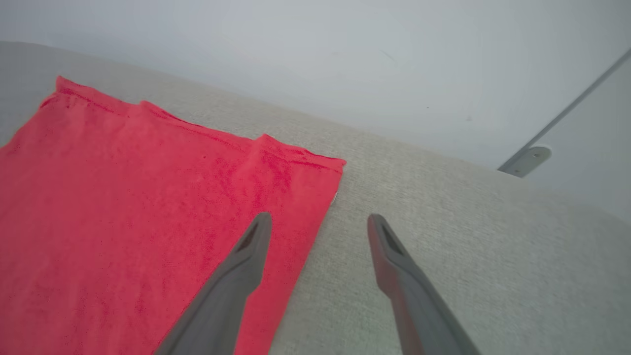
Q1. What distance separates the spot at pixel <39, 191> from the camera? Measure in millimeters. Answer in JSON.
A1. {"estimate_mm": 210}

Q2. Along the viewing direction, how far away is the spot at pixel <517, 236>? Measure in millimeters. Answer in JSON.
A2. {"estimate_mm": 225}

Q3. How far is the slanted grey rail at <526, 160> from me, looking through this camera? Measure in millimeters. Answer in JSON.
A3. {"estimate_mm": 427}

